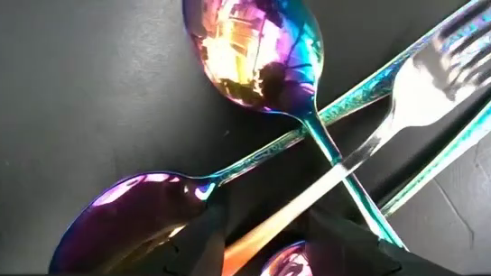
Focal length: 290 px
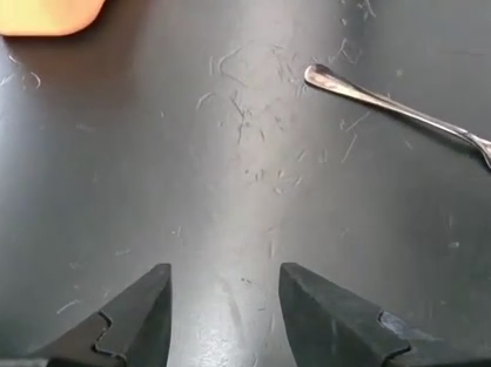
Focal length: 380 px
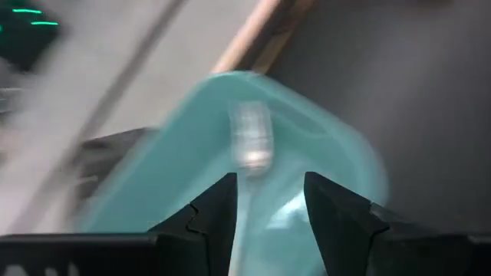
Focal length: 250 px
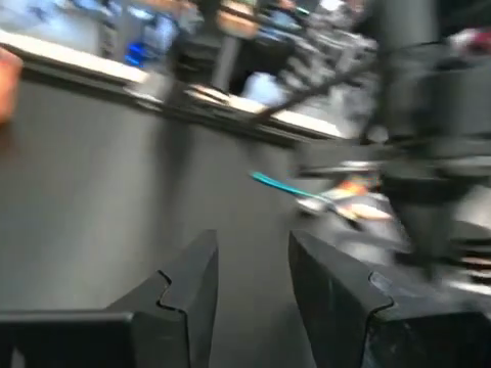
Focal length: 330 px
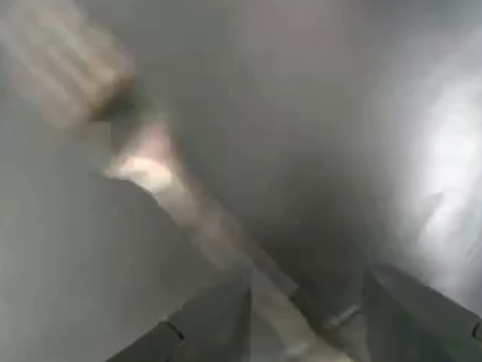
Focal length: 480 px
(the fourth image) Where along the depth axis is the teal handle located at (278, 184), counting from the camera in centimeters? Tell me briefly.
Estimated at 50.9 cm.
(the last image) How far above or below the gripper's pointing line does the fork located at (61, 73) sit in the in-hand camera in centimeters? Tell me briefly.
Approximately 4.1 cm up.
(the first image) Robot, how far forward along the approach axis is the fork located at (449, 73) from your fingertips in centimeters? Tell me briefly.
Roughly 0.8 cm ahead of the tips.
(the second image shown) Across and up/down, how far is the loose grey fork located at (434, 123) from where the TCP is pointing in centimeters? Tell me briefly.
About 13.3 cm to the right and 3.0 cm up.
